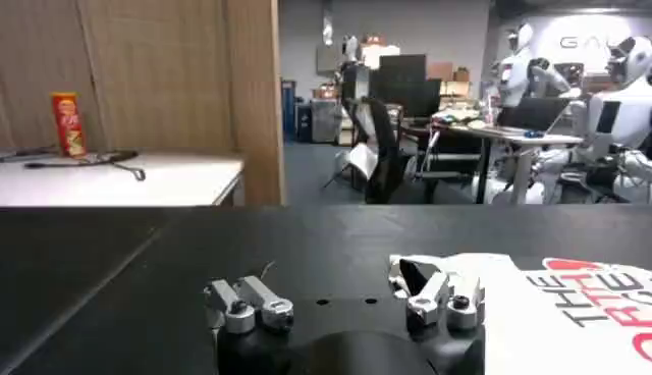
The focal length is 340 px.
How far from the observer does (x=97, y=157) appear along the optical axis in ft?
3.832

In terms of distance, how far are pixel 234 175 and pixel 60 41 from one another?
3.102ft

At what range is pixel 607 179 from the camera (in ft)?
5.999

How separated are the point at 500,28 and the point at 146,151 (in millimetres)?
7075

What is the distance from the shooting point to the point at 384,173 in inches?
71.77

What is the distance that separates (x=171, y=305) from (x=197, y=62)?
1245mm

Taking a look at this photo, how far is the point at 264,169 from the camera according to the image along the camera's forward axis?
3.895 ft

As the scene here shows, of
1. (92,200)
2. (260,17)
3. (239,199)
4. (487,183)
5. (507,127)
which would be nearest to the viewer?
(92,200)

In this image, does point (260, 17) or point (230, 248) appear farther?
point (260, 17)

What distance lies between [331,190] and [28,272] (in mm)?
3336

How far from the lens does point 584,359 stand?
0.842ft

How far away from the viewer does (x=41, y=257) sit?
45.9cm

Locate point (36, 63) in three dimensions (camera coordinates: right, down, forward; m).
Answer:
(-1.148, -0.496, 1.335)

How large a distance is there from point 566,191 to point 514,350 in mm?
3468

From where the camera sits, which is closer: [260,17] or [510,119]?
[260,17]

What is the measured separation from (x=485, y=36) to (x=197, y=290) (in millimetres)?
7634

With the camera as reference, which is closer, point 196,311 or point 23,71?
point 196,311

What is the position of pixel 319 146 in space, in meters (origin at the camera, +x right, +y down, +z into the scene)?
(-0.082, -0.774, 6.255)

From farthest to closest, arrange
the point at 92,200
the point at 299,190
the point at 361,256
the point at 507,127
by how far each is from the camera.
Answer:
the point at 299,190, the point at 507,127, the point at 92,200, the point at 361,256

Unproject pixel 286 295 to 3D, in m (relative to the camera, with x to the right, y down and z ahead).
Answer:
(-0.042, 0.122, 0.384)

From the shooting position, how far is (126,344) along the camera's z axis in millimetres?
306

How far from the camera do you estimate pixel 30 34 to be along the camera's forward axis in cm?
131.1

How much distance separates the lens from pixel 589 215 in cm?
60.7
